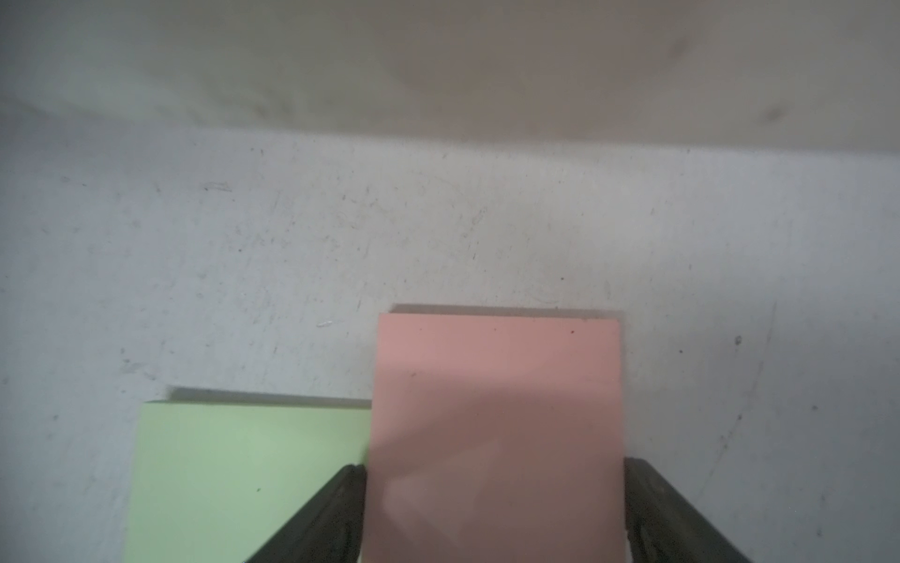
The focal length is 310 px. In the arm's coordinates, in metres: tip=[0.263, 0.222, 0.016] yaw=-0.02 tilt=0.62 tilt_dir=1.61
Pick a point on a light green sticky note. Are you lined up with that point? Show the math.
Light green sticky note: pixel (232, 466)
Where the gripper would land if it went straight down: (482, 474)
Error right in the picture ~ -0.082 m
Error up in the picture ~ -0.002 m
Picture right, in the arm's axes = (cos(yaw), sin(yaw)) = (cos(-0.02), sin(-0.02)) = (1.000, -0.020)
Picture up, in the arm's axes = (-sin(yaw), cos(yaw)) = (0.020, 1.000)
Move = error right * picture right + error up * picture up = -0.082 * (1.000, -0.020) + (-0.002) * (0.020, 1.000) = (-0.082, 0.000) m
New position = tip + move = (0.263, 0.222) + (-0.082, 0.000) = (0.181, 0.222) m
Length of the move = sqrt((-0.082)**2 + 0.000**2) = 0.082 m
Lined up (within 0.02 m)? 0.082 >= 0.02, so no
